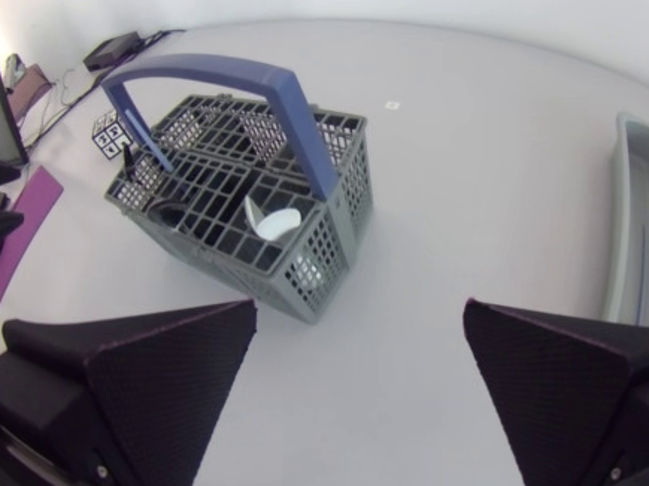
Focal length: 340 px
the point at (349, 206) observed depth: 0.267 metres
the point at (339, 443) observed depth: 0.247 metres
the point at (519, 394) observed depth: 0.066 metres
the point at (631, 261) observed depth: 0.250 metres
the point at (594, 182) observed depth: 0.303 metres
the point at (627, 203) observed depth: 0.230 metres
